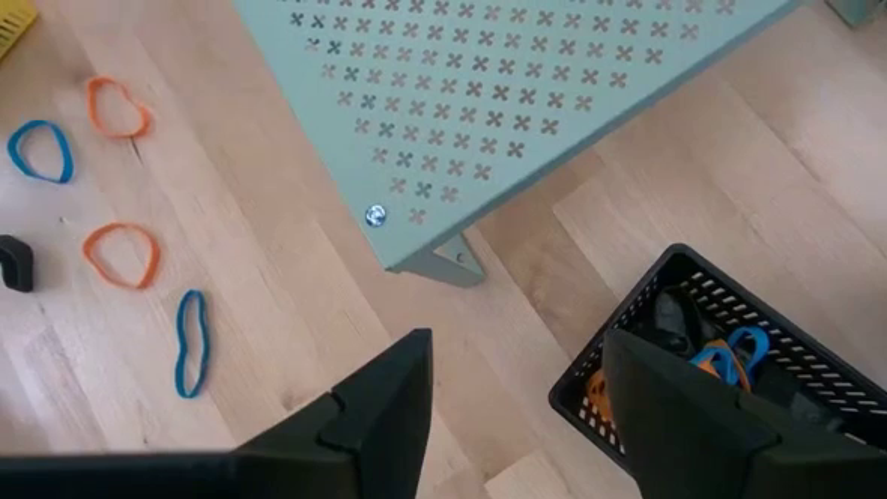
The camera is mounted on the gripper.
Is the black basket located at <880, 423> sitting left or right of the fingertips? right
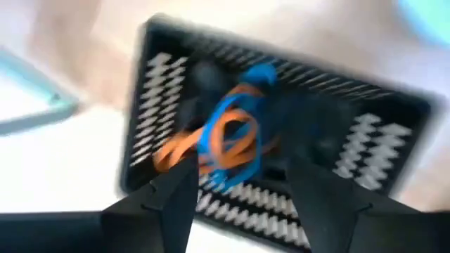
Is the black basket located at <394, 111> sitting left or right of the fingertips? right
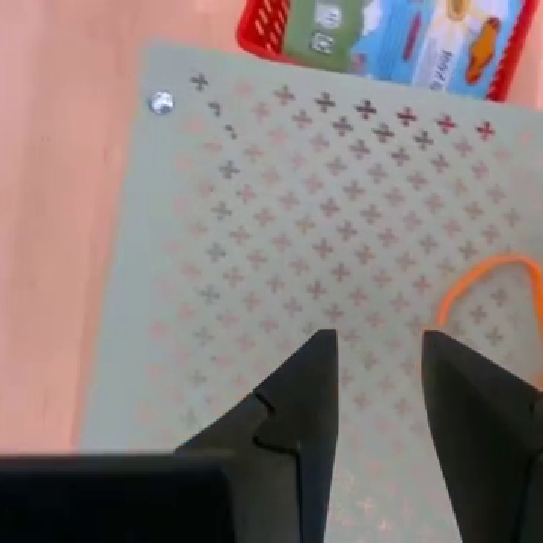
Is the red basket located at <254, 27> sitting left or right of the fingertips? left
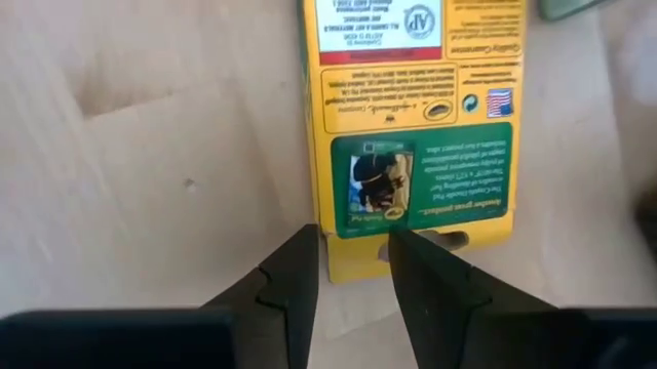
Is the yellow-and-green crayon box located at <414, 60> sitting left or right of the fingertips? right
